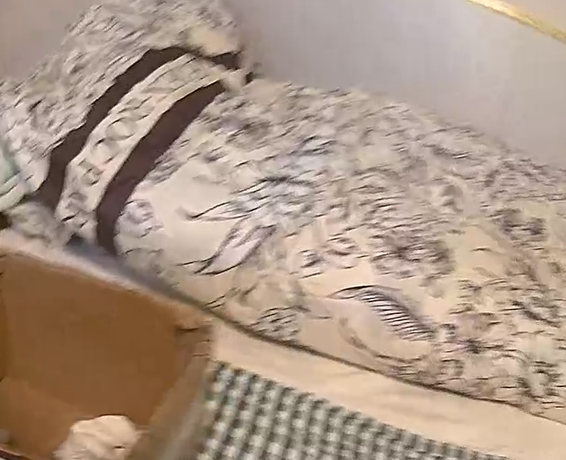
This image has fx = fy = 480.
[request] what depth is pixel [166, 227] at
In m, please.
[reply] The camera is separated from pixel [166, 227] by 0.548 metres.
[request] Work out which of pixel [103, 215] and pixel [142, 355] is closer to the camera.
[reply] Of pixel [142, 355] and pixel [103, 215], the one nearer the lens is pixel [142, 355].
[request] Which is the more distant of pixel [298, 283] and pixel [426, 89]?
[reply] Of pixel [298, 283] and pixel [426, 89], the one sitting further away is pixel [426, 89].
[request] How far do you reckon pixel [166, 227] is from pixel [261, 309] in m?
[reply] The real-world distance between pixel [166, 227] and pixel [261, 309] is approximately 0.145 metres.
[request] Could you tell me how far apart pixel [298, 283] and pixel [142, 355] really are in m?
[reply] From pixel [298, 283] to pixel [142, 355] it is 0.230 metres.
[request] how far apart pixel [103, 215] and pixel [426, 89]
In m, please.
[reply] The segment joining pixel [103, 215] and pixel [426, 89] has a length of 0.923 metres.
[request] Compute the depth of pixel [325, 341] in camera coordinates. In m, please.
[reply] The distance from the camera to pixel [325, 341] is 0.557 metres.
